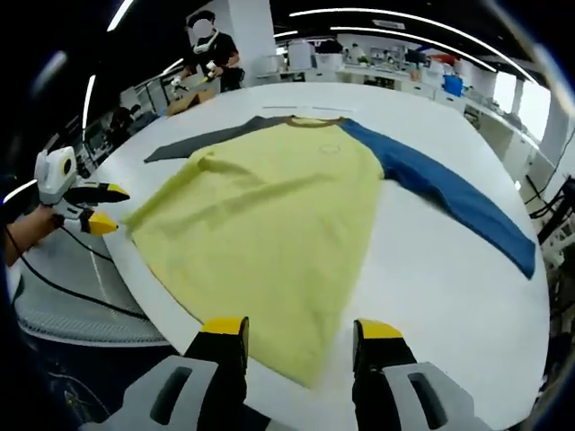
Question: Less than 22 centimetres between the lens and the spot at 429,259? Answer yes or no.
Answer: Yes.

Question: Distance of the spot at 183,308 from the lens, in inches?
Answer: I'd say 5.8 inches.

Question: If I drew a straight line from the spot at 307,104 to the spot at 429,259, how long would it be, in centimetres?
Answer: Close to 51.5 centimetres.

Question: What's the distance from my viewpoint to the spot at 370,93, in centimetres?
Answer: Approximately 55.7 centimetres.

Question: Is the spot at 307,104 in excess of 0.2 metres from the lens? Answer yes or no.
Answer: Yes.

